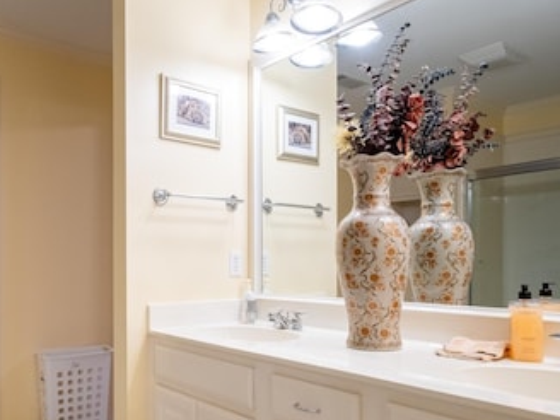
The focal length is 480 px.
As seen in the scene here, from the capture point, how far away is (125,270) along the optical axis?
1.82 m

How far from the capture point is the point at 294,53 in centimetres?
222

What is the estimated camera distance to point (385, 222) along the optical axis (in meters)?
1.55

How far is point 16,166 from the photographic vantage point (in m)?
2.63

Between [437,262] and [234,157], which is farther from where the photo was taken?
[234,157]

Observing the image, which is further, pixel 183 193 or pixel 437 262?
pixel 183 193

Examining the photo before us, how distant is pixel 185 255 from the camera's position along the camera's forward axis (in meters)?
2.01

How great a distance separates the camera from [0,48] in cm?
264

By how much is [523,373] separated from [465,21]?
1.12 meters

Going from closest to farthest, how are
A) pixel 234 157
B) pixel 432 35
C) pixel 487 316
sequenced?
pixel 487 316, pixel 432 35, pixel 234 157

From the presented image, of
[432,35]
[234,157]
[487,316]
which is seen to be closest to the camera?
[487,316]

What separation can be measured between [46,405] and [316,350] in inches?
74.1

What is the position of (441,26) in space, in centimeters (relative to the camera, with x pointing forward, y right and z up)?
(179, 53, 61)

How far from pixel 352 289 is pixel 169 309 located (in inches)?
31.2

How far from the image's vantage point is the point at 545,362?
136cm

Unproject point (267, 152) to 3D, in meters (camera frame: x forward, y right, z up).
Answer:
(2.30, -0.08, 0.26)

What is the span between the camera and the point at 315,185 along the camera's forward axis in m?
2.20

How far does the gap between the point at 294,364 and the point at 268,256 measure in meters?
0.98

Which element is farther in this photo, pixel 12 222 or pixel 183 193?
pixel 12 222

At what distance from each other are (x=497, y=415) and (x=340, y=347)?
0.64 metres

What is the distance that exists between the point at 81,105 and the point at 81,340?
1504 millimetres

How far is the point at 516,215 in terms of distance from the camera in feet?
5.22

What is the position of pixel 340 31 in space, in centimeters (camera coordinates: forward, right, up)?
(206, 22, 71)
